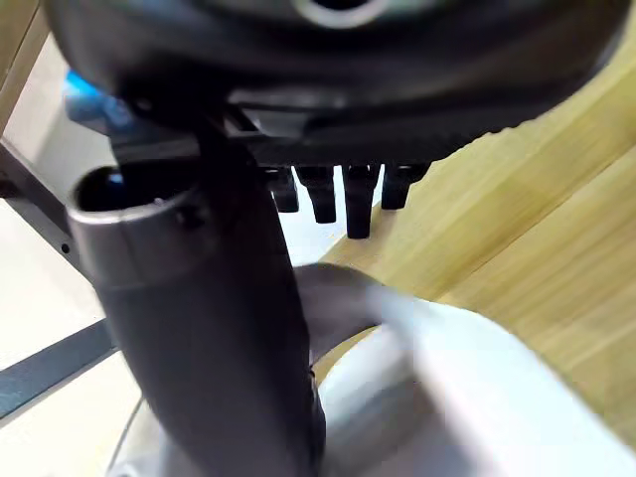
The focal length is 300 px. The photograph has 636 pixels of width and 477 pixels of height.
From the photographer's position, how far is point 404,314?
0.347ft

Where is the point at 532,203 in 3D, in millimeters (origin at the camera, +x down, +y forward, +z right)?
(-17, 131, 92)

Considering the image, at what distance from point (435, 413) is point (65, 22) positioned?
13.0cm

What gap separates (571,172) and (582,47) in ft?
0.332

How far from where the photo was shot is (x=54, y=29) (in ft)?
0.140

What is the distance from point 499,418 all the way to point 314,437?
2.10 inches

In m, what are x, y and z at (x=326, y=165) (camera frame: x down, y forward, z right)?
(-0.019, 0.072, 0.001)

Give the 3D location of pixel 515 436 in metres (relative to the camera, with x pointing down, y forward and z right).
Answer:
(0.053, 0.081, 0.052)

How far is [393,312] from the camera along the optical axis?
4.16 inches

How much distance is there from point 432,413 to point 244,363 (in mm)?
75

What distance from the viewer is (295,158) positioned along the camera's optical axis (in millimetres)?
68

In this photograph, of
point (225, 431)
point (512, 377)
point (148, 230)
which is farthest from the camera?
point (512, 377)

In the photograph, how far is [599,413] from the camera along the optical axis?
0.095m

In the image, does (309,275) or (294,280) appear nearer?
(294,280)

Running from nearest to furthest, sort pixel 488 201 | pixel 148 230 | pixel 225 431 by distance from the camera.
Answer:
pixel 148 230 < pixel 225 431 < pixel 488 201

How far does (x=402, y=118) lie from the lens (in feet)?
0.184

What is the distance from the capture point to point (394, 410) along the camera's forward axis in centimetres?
11.7

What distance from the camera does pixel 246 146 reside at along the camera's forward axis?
0.202 ft

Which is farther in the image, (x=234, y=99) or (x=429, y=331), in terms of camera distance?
(x=429, y=331)

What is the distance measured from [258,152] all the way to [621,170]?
14.6 cm

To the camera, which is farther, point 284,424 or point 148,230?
point 284,424

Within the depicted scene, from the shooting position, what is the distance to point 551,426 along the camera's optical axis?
0.265 ft
